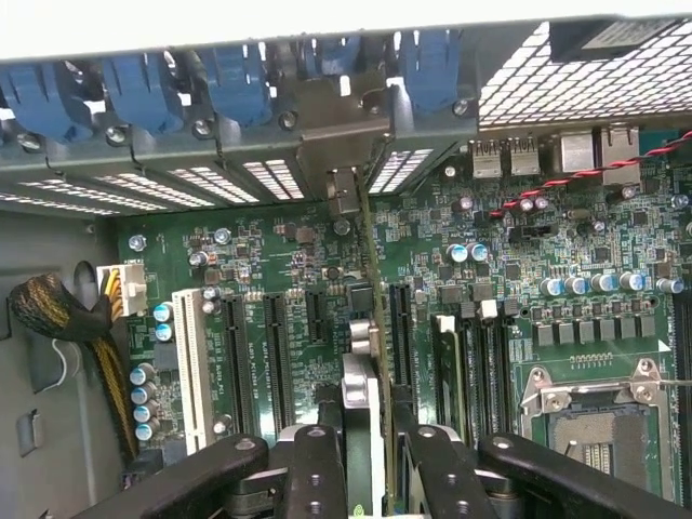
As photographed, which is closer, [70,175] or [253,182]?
[70,175]

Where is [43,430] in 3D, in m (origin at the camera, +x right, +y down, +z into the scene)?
(-0.113, 0.063, 0.159)

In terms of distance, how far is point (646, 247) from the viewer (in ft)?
0.698

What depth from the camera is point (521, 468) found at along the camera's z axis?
0.299 feet

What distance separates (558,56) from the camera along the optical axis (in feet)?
0.275

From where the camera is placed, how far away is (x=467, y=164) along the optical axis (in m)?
0.203

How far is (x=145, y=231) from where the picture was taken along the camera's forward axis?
20.8 cm

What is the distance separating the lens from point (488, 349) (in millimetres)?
210

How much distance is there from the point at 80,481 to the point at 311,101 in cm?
18.3

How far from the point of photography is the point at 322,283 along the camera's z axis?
211 millimetres

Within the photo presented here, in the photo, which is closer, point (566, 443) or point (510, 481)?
point (510, 481)

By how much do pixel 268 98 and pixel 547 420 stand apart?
0.674 feet

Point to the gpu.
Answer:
(368, 336)

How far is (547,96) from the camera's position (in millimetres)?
144

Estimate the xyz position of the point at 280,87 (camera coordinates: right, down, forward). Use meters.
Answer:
(-0.015, -0.042, 0.099)

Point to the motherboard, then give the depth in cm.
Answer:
(519,271), 21.2 cm

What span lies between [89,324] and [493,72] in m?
0.158

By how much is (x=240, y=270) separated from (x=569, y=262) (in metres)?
0.164
